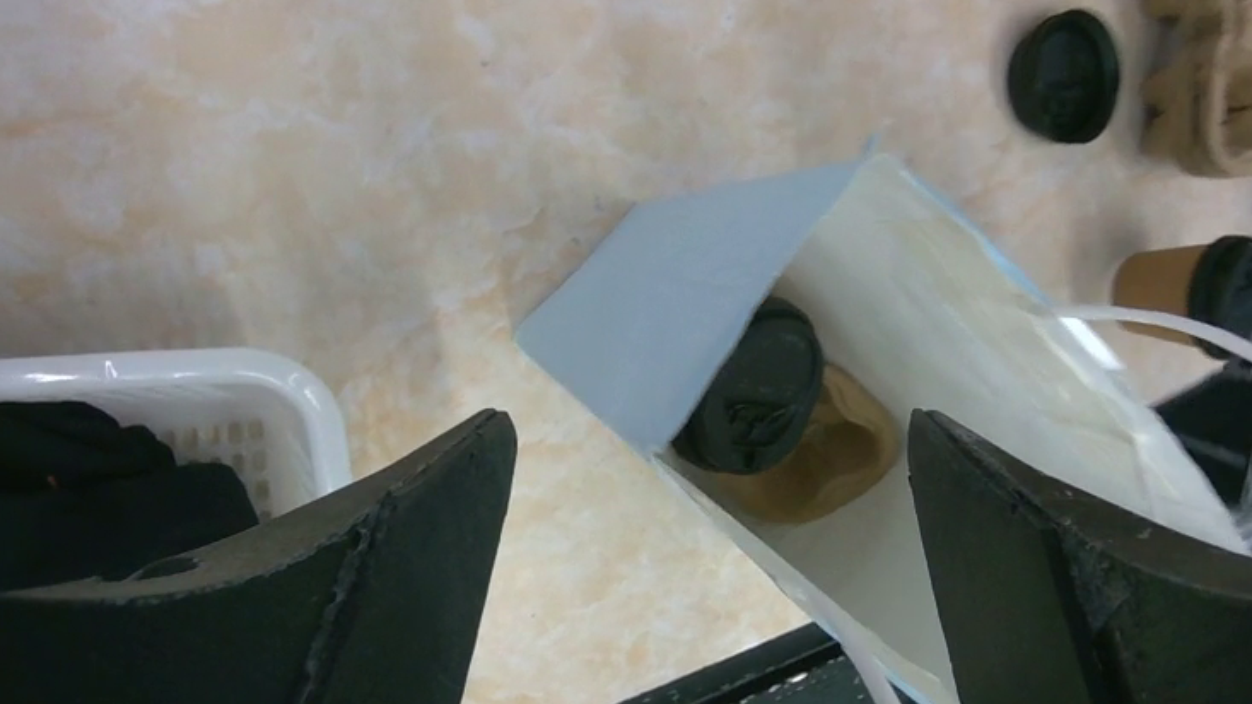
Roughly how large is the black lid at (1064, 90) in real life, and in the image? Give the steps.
Physical size: about 9.0 cm
Endpoints: (1064, 12), (1064, 142)
Apparent size = 142 - 12 = 130 px
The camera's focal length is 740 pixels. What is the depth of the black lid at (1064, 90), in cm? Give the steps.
Depth = focal length * physical size / apparent size = 740 * 9.0 / 130 = 51.2 cm
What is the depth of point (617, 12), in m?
0.430
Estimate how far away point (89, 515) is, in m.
0.286
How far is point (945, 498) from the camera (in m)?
0.124
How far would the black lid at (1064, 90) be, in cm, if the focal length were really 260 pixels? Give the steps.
Depth = focal length * physical size / apparent size = 260 * 9.0 / 130 = 18.0 cm
